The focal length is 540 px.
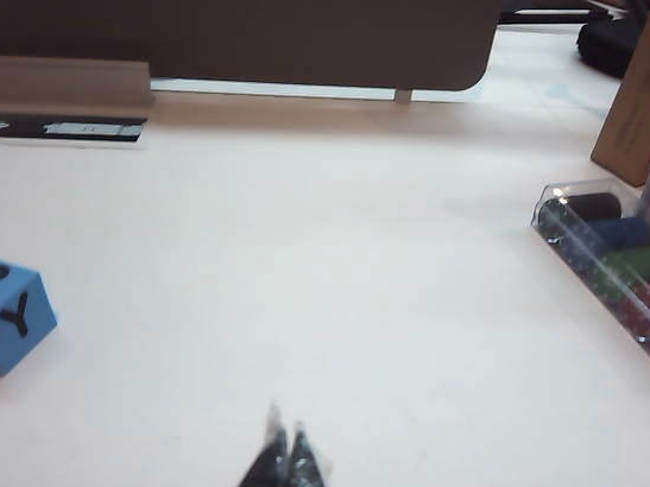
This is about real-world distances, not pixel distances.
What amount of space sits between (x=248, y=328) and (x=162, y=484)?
123 millimetres

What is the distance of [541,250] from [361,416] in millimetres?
255

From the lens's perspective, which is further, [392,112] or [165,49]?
[392,112]

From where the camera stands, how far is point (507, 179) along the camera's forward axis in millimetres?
596

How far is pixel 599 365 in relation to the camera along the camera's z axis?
39.4 cm

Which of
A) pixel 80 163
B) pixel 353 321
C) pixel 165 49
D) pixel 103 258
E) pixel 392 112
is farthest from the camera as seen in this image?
pixel 392 112

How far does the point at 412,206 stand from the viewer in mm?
543

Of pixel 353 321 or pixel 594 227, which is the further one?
pixel 594 227

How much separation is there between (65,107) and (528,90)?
0.642 m

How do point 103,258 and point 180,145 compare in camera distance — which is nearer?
point 103,258

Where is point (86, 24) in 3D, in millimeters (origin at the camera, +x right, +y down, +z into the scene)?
(-279, -257, 638)

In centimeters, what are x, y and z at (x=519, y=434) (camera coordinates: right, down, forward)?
(12.4, 12.1, 34.4)

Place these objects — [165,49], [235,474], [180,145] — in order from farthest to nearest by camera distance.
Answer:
1. [165,49]
2. [180,145]
3. [235,474]

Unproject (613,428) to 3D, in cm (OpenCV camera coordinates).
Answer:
(18.9, 12.1, 35.2)

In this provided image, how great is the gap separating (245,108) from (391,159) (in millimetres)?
211

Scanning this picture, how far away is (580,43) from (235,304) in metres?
0.825

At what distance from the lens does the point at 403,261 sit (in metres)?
0.474

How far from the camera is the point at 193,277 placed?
442 mm

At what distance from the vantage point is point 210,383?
363 millimetres

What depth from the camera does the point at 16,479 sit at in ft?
1.000

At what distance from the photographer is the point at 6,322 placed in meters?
0.349

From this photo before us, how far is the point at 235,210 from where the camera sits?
0.519 m

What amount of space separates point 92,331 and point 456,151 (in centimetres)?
44.5
